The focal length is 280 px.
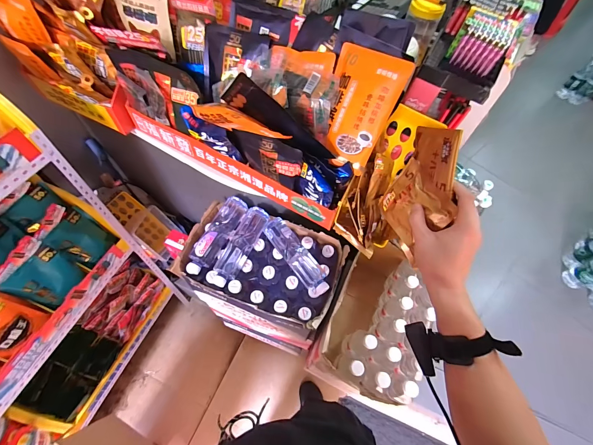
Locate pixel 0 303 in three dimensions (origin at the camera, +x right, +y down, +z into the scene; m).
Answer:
(-0.753, 0.207, 0.718)

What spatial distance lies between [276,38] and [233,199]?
16.14 inches

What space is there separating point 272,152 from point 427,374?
1.516 ft

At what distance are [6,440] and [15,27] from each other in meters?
1.159

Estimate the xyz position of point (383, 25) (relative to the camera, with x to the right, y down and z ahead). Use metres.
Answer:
(0.182, -0.409, 0.587)

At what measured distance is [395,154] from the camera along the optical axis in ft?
2.238

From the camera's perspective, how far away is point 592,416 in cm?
138.5

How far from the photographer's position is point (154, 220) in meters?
1.191

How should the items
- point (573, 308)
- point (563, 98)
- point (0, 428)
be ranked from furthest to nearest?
point (563, 98), point (573, 308), point (0, 428)

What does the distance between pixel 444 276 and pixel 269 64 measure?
51.2 cm

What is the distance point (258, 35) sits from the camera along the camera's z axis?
1.992 ft

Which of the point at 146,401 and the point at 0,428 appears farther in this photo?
the point at 146,401

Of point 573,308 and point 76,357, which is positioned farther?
point 573,308

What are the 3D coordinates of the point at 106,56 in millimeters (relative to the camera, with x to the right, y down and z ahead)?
(-458, -398, 679)

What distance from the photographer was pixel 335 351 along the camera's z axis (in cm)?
85.3

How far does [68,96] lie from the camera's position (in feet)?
2.639

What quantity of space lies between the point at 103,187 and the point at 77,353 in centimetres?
65.5

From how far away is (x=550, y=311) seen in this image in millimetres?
1534

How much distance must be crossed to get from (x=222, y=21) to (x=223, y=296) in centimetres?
66.6

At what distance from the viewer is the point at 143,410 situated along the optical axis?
4.047 feet

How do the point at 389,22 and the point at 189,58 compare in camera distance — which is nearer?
the point at 389,22

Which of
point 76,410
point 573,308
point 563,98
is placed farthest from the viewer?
point 563,98

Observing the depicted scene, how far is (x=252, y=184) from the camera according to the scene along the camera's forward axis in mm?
734
